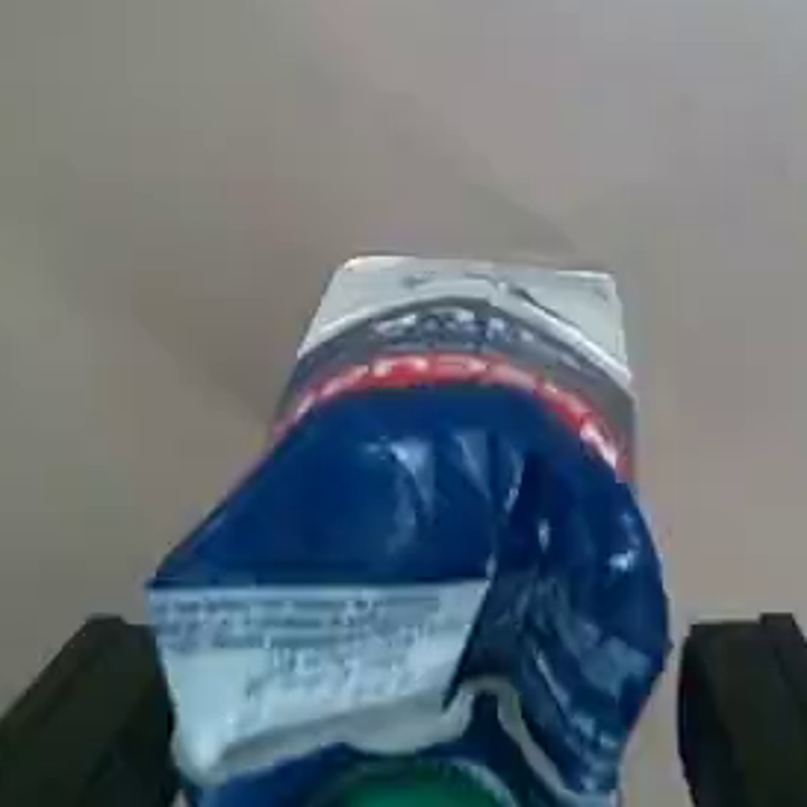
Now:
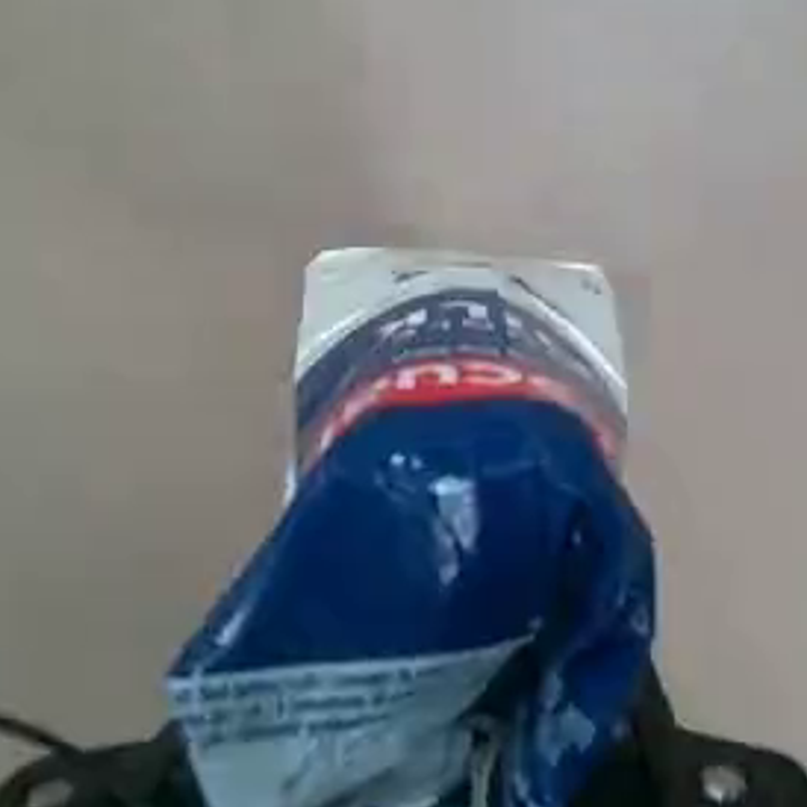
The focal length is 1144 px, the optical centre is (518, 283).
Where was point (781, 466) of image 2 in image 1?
out of view
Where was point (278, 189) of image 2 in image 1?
[394, 37]
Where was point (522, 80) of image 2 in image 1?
out of view
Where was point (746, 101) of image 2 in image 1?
out of view
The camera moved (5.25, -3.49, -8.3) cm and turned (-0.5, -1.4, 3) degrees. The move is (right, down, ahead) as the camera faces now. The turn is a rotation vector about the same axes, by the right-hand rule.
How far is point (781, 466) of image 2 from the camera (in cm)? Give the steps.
Match in image 1: out of view, so can't triangulate
Estimated depth ≈ 40.6 cm
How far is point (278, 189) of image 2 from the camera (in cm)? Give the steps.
Match in image 1: (394, 37)
Lens distortion: small
Without the rotation = (394, 37) rotated by (0.5, 1.4, -3) degrees = (409, 33)
Shift in y = 33 - 189 = -156 px
Pixels from centre = 33 - 283 = -250 px
Depth = (focal length * move down - pixels from centre * move ahead) / shift = (1144 * (-3.49) - (-250) * (-8.3)) / (-156) = (-3992.56 - 2075) / (-156) = -6067.56 / (-156) = 38.9 cm
